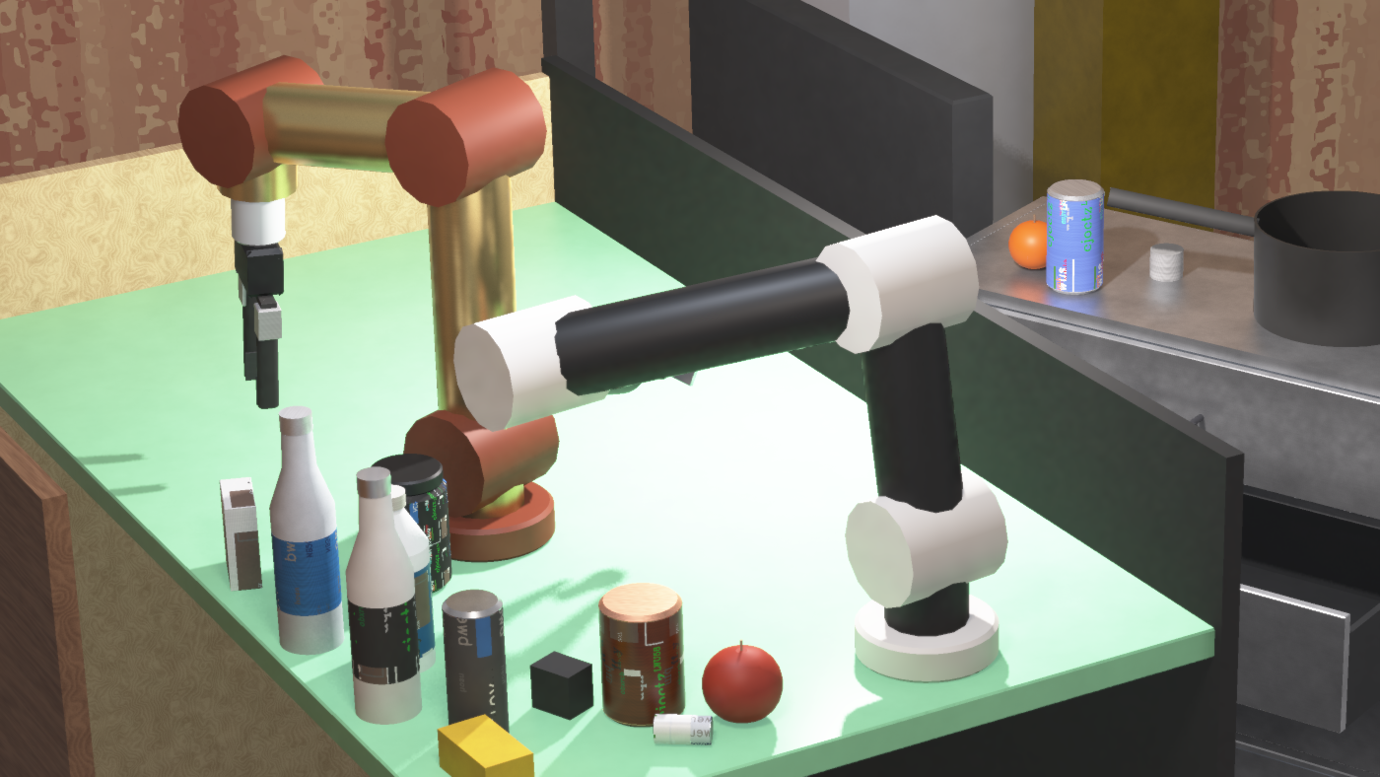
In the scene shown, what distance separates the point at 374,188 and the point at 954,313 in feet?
4.188

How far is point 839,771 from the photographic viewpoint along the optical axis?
429.8 centimetres

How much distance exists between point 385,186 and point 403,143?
0.937 metres

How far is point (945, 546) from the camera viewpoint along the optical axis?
135.14 inches

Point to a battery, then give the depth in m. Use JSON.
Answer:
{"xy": [682, 730], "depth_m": 3.361}

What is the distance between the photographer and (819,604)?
3622 mm

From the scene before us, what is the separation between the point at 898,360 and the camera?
3.401 metres

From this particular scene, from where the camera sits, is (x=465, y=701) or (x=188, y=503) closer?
(x=465, y=701)

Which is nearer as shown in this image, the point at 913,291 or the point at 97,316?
the point at 913,291

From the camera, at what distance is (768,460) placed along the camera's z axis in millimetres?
3929

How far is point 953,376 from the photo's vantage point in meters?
3.883

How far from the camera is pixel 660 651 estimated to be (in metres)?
3.378

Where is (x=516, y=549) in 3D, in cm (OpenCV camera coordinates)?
(-16.8, 15.6, 372.7)

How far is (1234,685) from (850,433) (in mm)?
581

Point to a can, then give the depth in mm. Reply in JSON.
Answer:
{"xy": [475, 657], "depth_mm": 3338}

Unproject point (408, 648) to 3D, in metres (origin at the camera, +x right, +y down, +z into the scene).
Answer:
(-0.249, 0.230, 3.408)

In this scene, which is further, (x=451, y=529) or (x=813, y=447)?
(x=813, y=447)

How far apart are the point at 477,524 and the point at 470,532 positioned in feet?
0.053

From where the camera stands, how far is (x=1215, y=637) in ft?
11.665
